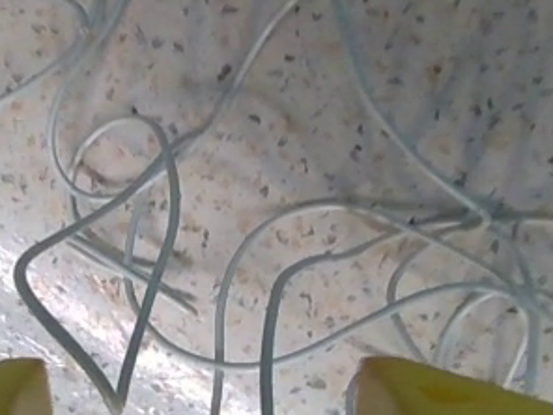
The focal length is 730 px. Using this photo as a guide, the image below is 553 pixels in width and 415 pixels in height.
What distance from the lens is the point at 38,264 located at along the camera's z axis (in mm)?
177

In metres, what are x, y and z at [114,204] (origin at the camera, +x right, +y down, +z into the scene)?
(-0.039, -0.001, 0.173)

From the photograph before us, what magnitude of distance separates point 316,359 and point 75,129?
0.079m

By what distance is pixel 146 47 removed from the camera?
166 millimetres

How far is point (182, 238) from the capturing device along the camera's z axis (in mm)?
175

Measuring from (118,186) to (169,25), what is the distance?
1.57 inches

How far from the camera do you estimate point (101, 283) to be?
17.8 centimetres

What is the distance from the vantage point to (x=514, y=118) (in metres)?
0.168

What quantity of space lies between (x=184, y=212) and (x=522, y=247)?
77 millimetres

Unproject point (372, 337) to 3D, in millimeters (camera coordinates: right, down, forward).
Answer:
(22, 30, 179)

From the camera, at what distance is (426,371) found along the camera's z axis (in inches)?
3.54

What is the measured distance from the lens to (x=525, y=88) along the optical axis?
167 millimetres

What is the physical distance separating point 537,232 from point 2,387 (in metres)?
0.129

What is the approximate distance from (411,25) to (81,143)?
0.081 m

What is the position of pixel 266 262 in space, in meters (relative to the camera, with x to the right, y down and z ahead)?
(-0.003, 0.013, 0.176)

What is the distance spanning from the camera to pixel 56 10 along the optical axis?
16.4 cm

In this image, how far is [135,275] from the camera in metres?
0.177
